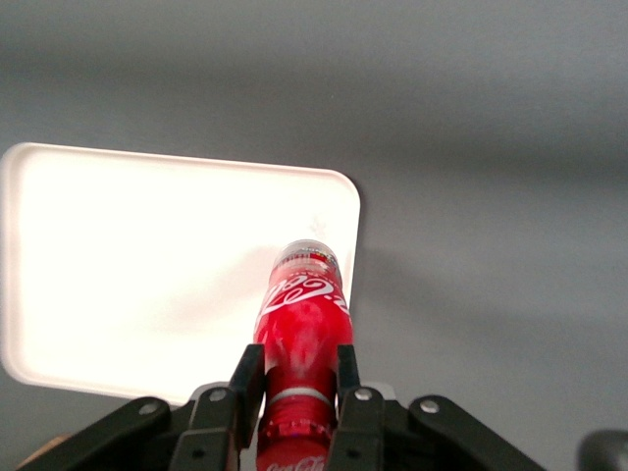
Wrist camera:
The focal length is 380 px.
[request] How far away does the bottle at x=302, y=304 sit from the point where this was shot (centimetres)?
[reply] 17.3 centimetres
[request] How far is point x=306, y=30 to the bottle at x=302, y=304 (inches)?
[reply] 12.0 inches
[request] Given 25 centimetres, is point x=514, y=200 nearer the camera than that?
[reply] no
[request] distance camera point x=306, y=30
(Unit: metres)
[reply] 0.370 metres
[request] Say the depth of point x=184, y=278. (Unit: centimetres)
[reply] 40.4 centimetres
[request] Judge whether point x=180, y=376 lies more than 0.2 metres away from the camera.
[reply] yes
